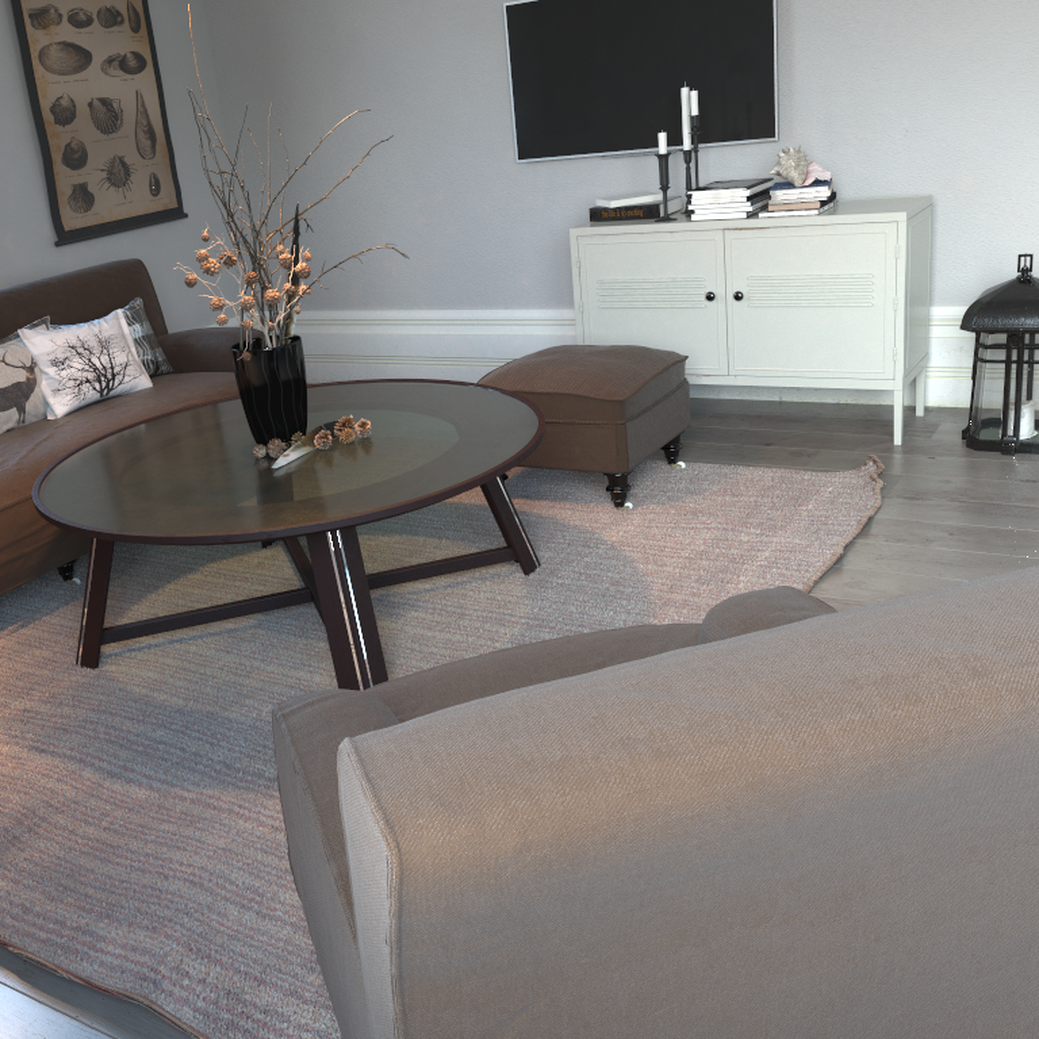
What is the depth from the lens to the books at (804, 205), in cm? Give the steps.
Edge pixels: (766, 211), (835, 201)
True size across the view: about 23.4 cm
Size in the image = sqrt((835 - 766)^2 + (211 - 201)^2) = 70 px
Focal length: about 1200 px
Distance from the camera = focal length * true size / size in the image = 1200 * 23.4 / 70 = 401.1 cm
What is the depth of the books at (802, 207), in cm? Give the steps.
Edge pixels: (758, 213), (836, 202)
True size across the view: about 26.4 cm
Size in the image = sqrt((836 - 758)^2 + (213 - 202)^2) = 79 px
Distance from the camera = focal length * true size / size in the image = 1200 * 26.4 / 79 = 401.0 cm
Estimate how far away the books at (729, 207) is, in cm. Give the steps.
Edge pixels: (691, 214), (767, 204)
True size across the view: about 26.8 cm
Size in the image = sqrt((767 - 691)^2 + (214 - 204)^2) = 77 px
Distance from the camera = focal length * true size / size in the image = 1200 * 26.8 / 77 = 417.7 cm
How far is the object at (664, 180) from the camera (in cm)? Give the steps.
Edge pixels: (664, 131), (661, 219)
True size across the view: about 30.8 cm
Size in the image = sqrt((664 - 661)^2 + (219 - 131)^2) = 88 px
Distance from the camera = focal length * true size / size in the image = 1200 * 30.8 / 88 = 420.0 cm
